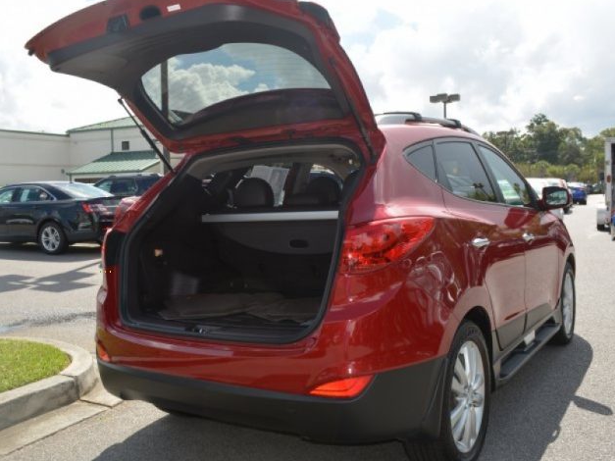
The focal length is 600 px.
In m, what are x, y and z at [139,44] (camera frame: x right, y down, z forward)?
(-0.87, -0.96, 3.08)

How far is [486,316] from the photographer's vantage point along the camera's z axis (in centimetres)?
326

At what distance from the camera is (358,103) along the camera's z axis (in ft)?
9.64

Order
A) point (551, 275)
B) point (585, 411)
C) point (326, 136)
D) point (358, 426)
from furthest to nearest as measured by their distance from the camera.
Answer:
point (551, 275)
point (585, 411)
point (326, 136)
point (358, 426)

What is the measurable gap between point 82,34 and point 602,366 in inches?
172

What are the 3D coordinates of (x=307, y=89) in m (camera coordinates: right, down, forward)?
(0.00, -0.74, 3.14)

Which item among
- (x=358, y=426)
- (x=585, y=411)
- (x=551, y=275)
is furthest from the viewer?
(x=551, y=275)

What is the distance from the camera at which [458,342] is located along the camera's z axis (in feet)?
9.52

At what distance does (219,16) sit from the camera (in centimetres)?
263

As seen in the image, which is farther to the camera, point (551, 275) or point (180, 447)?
point (551, 275)

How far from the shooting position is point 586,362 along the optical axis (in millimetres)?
4880

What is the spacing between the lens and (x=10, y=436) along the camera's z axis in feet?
11.8

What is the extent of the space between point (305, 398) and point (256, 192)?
183cm

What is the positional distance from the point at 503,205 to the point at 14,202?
12.0 meters

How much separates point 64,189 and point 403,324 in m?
11.6

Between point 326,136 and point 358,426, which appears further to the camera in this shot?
point 326,136

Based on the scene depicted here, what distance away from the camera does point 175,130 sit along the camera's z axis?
3.70m

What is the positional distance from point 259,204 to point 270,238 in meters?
0.25

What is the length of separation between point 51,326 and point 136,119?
3443 millimetres

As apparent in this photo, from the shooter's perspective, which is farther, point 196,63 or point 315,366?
point 196,63

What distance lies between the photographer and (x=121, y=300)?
130 inches

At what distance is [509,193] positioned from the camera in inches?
168

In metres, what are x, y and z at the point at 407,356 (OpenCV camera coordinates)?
(0.43, 0.54, 2.59)
